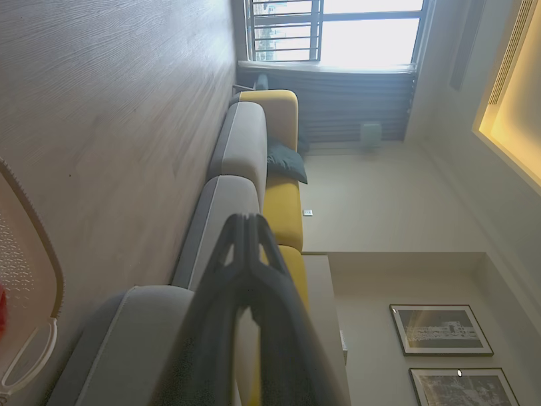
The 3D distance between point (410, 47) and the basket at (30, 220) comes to 4.20 meters.
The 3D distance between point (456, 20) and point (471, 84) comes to 0.72 meters.
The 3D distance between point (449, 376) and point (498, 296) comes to 0.75 meters.
